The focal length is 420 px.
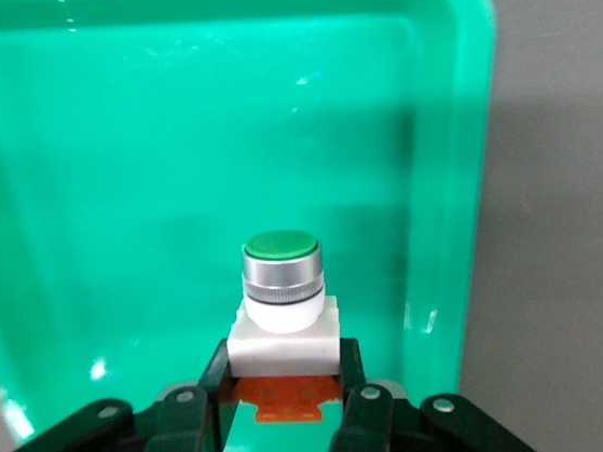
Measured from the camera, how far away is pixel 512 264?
231mm

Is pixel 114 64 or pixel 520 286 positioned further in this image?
pixel 520 286

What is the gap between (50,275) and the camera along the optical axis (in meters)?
0.250

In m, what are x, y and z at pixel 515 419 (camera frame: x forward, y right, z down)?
(0.274, 0.143, 0.129)

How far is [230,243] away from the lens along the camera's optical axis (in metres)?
0.235

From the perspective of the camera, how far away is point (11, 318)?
24.0 centimetres

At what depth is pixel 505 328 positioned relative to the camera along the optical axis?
0.247 metres

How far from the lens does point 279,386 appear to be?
14.6 cm

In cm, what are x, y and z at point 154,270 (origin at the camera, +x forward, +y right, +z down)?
(24.5, -8.5, 2.6)

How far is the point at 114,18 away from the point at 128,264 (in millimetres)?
129

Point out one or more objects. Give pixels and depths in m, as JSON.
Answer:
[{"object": "green button", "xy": [281, 304], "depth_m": 0.141}]

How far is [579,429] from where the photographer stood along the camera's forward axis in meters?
0.273

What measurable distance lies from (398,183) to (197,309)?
139mm

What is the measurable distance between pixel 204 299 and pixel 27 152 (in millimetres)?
122

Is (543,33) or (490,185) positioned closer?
(543,33)

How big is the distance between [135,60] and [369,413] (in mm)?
187

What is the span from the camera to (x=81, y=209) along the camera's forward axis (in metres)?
0.233

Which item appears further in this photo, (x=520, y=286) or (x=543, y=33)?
(x=520, y=286)
